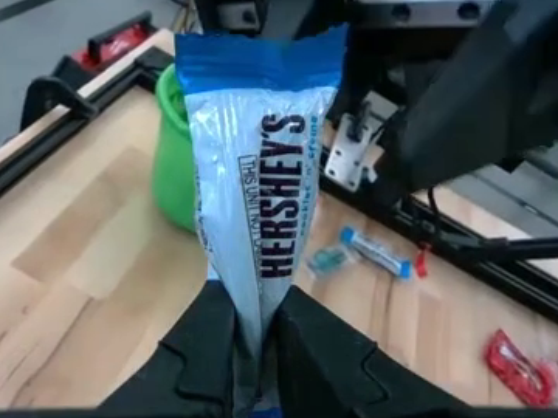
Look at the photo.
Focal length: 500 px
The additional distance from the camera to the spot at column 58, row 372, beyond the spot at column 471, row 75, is 25.4 cm.
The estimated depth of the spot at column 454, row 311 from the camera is 64.2 cm.
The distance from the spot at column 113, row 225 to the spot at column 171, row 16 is 249.1 cm.
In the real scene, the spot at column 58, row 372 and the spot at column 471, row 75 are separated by 36.4 cm, point to point.
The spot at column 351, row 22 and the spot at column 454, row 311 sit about 53.7 cm from each other.
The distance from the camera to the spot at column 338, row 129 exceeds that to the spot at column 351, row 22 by 60.8 cm.
